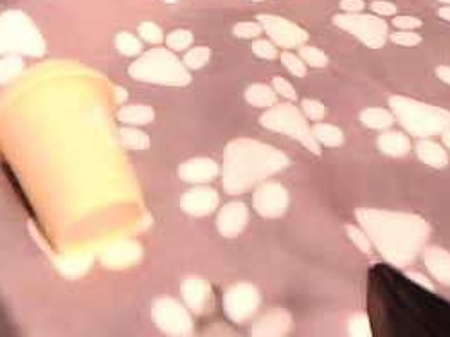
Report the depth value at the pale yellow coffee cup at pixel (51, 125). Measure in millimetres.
200mm.
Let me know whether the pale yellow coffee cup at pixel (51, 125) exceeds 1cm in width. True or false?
True.
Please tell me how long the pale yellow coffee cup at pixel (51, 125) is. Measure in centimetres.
4.9cm.
